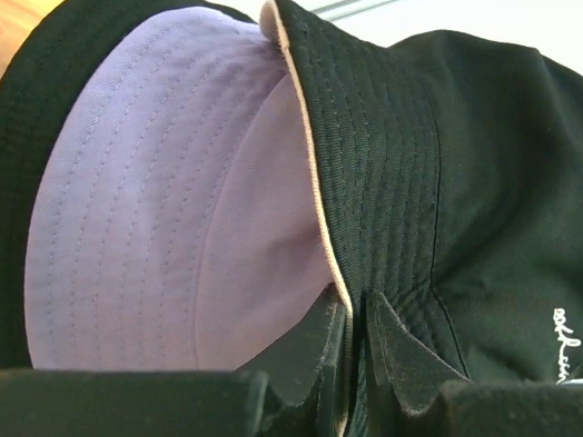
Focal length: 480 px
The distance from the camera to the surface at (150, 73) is 166 mm.
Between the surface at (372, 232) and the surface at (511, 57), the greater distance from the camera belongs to the surface at (511, 57).
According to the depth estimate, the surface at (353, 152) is 139 mm from the camera.
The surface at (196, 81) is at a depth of 164 mm.
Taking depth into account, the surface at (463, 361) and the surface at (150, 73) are 139 mm apart.
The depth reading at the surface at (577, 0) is 751 mm.
